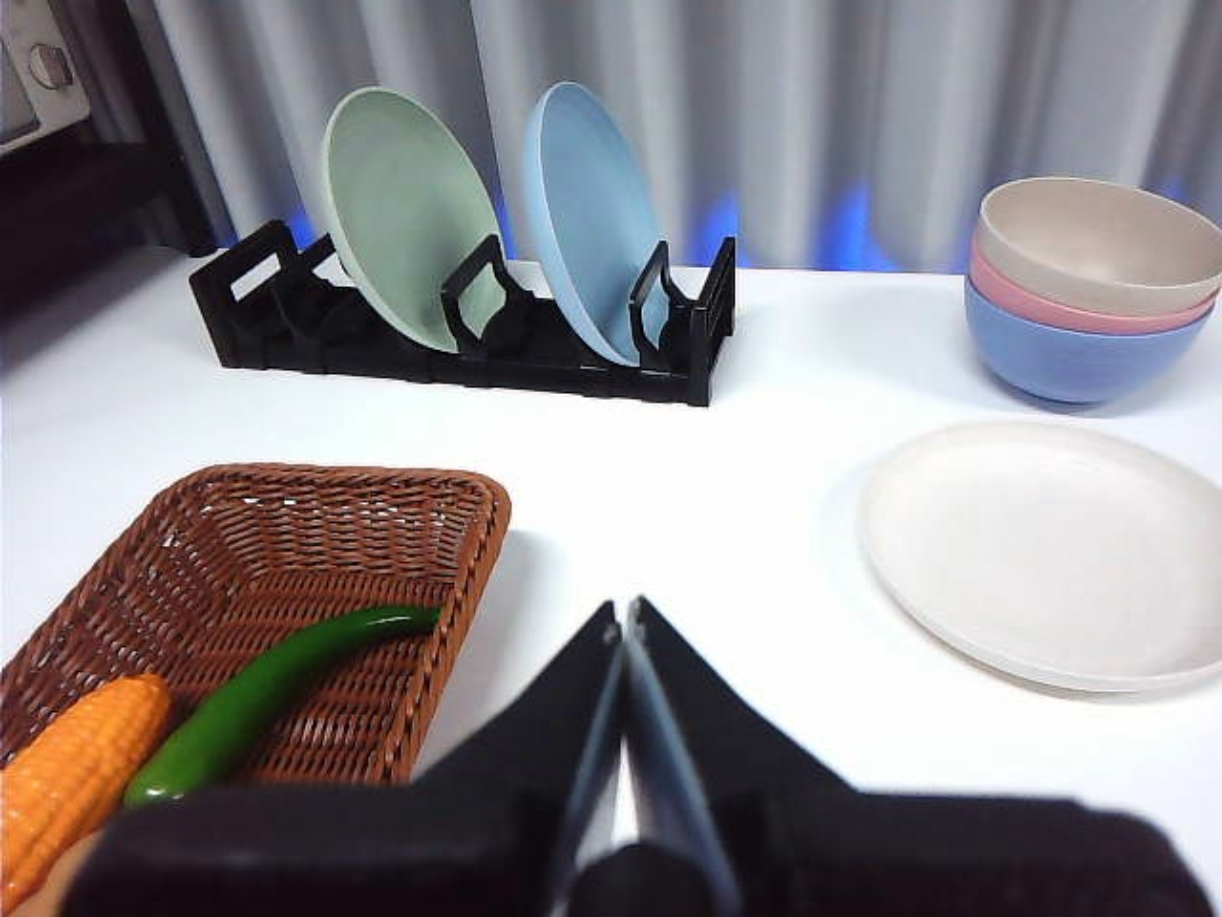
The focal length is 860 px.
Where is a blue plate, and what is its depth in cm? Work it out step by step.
Pixel: (592, 201)
Edge pixels: (549, 88), (637, 364)
Size in the image = √((637 − 549)² + (364 − 88)²) = 290 px
True size ≈ 19.2 cm
Depth = focal length × true size / size in the image = 860 × 19.2 / 290 = 56.9 cm
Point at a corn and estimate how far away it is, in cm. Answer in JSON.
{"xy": [67, 774], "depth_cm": 33.0}
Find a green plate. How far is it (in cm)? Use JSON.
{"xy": [405, 191], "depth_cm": 66.2}
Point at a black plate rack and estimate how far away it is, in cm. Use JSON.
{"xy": [459, 335], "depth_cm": 64.2}
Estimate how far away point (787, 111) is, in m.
0.693
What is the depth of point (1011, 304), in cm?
53.6
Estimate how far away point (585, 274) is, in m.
0.603
